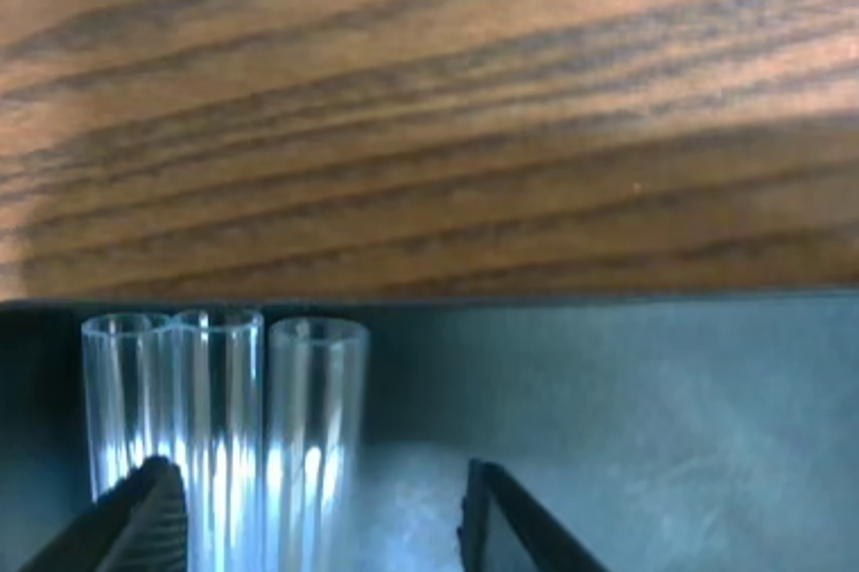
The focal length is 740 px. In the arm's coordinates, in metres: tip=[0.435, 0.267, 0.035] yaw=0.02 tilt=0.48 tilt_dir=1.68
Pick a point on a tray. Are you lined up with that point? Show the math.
Tray: pixel (731, 453)
Where the gripper would land: (353, 405)
Error right in the picture ≈ 0.069 m
Error up in the picture ≈ -0.008 m
Picture right, in the arm's axes = (cos(yaw), sin(yaw)) = (cos(0.02), sin(0.02)) = (1.000, 0.020)
Picture up, in the arm's axes = (-sin(yaw), cos(yaw)) = (-0.020, 1.000)
Move = error right × picture right + error up × picture up = 0.069 × (1.000, 0.020) + (-0.008) × (-0.020, 1.000) = (0.069, -0.007) m
New position = tip + move = (0.435, 0.267) + (0.069, -0.007) = (0.504, 0.260) m
Length of the move = √(0.069² + (-0.007)²) = 0.069 m
Lined up (within 0.02 m)? 0.069 ≥ 0.02, so no
